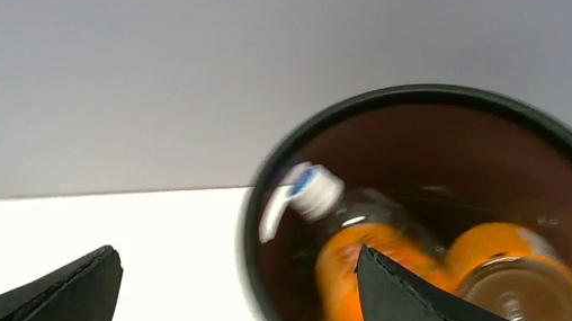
the bin located at 527,113 lateral position vs fingertips - 0.160 meters right
the white cap located at 315,190 distance (gripper tips) - 0.147 meters
gripper advance to level with the bin located at 527,113 - 0.119 meters
